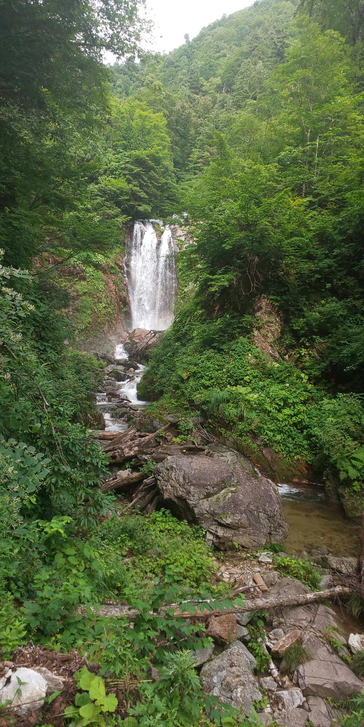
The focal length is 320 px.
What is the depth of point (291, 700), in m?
2.838
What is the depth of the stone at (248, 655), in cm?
307.8
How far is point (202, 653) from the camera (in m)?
2.941
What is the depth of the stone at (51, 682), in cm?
181.0
